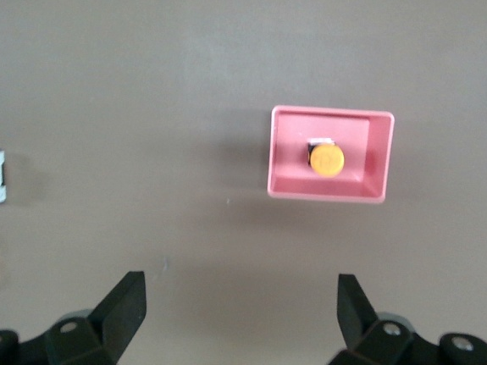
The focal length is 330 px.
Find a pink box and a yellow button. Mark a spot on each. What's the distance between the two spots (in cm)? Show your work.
Pink box: at (362, 132), depth ≈ 45.8 cm
Yellow button: at (327, 159), depth ≈ 38.2 cm
Offset across the image ≈ 7.5 cm
Depth offset = 45.8 - 38.2 = 7.6 cm
Total distance = √(offset across the image² + depth offset²) = √(7.5² + 7.6²) = 10.7 cm
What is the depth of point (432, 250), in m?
0.487
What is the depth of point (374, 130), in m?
0.435
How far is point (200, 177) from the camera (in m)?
0.472
